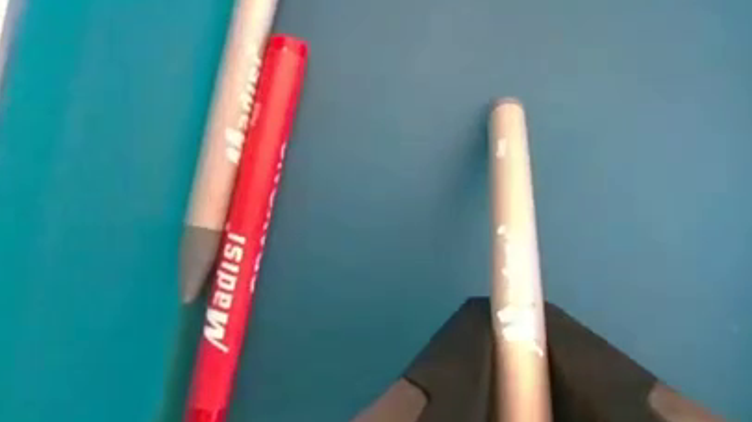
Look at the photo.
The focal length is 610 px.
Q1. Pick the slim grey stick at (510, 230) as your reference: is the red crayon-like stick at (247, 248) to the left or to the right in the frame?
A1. left

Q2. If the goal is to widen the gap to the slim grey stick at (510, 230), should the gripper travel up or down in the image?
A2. down

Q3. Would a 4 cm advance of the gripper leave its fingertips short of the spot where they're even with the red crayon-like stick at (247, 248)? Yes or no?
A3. no

